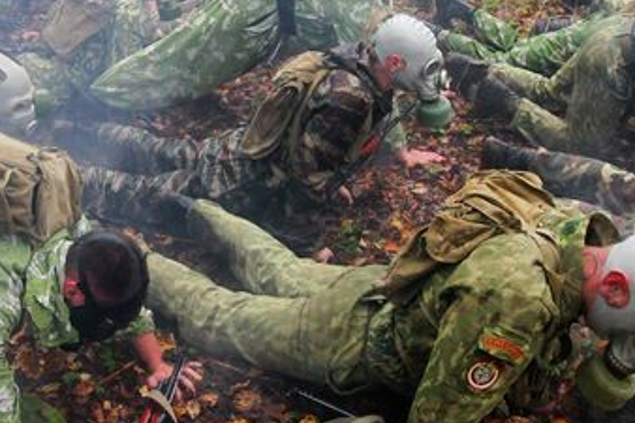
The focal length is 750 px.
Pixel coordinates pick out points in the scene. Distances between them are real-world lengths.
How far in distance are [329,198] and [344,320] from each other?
1722 mm

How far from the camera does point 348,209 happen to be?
5.85 metres

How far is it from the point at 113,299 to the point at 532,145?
15.4 feet

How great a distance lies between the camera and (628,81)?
20.8 ft

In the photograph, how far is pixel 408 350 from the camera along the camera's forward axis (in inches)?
150

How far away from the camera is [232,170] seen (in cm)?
552

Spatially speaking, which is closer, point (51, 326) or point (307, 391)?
point (51, 326)

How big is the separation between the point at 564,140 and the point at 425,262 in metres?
3.70

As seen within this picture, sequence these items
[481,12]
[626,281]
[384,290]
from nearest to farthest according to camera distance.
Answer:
[626,281], [384,290], [481,12]

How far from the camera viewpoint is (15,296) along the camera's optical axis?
321 cm

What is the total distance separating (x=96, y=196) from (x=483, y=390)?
3.48m

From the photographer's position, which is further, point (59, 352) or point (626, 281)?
point (59, 352)

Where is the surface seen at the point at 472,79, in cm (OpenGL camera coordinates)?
(142, 124, -729)

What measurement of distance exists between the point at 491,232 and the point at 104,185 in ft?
10.8

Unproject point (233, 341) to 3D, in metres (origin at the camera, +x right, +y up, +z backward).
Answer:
(-0.50, -0.76, -4.41)

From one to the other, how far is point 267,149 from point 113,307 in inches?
89.9

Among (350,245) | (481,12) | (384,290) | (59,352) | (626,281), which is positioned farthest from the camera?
(481,12)

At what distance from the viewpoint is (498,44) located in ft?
27.2

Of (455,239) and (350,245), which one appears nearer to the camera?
(455,239)

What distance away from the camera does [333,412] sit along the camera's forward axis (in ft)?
14.0

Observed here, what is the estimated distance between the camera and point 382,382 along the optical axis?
399 centimetres

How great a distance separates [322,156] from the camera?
525 centimetres

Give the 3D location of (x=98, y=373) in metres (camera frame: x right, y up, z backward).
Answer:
(-1.31, -0.96, -4.38)
